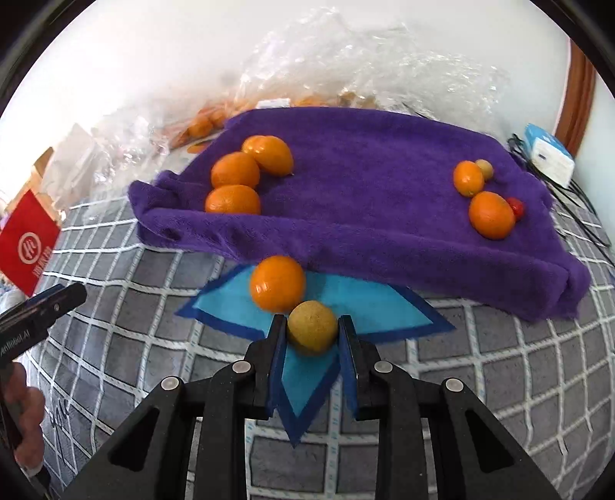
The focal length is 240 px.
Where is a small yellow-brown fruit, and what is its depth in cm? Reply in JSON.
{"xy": [312, 326], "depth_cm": 10.7}
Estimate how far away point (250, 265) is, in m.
0.159
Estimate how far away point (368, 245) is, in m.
0.124
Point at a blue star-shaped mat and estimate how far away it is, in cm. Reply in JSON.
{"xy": [384, 308], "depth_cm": 13.6}
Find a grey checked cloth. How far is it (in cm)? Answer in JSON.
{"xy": [499, 365], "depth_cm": 10.2}
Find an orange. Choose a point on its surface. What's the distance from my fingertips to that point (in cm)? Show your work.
Where the fingertips would meet: at (314, 327), depth ≈ 12.9 cm
Orange: at (278, 284), depth ≈ 12.3 cm
Ahead = object depth − fingertip depth = 12.3 − 12.9 = -0.6 cm
Right of the fingertips ≈ -1.9 cm
Down from the fingertips ≈ -2.5 cm
Distance = √(ahead² + right² + down²) = √((-0.6)² + (-1.9)² + (-2.5)²) = 3.2 cm
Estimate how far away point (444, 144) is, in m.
0.226
